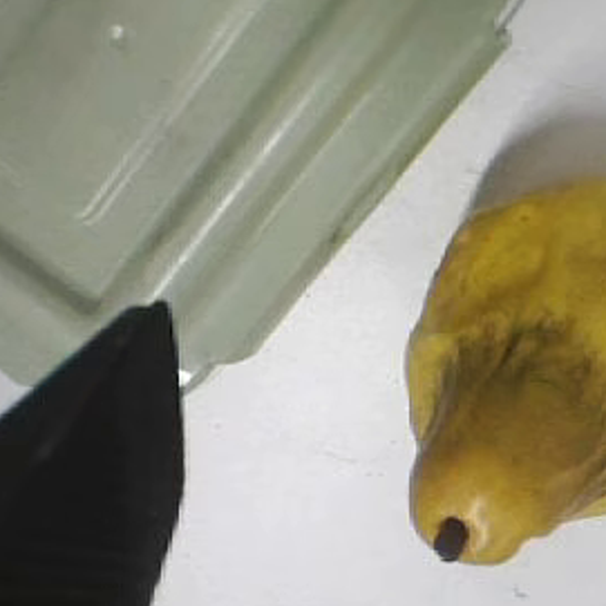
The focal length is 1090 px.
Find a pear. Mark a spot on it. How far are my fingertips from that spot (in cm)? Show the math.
Where the fingertips would meet: at (452, 379), depth ≈ 12.1 cm
Pear: at (575, 365), depth ≈ 20.2 cm
Ahead = object depth - fingertip depth = 20.2 - 12.1 = 8.1 cm
Right of the fingertips ≈ 2.2 cm
Down from the fingertips ≈ 1.4 cm
Straight-line distance = √(ahead² + right² + down²) = √(8.1² + 2.2² + 1.4²) = 8.5 cm
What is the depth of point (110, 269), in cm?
22.0
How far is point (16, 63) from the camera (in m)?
0.215
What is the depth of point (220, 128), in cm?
21.4
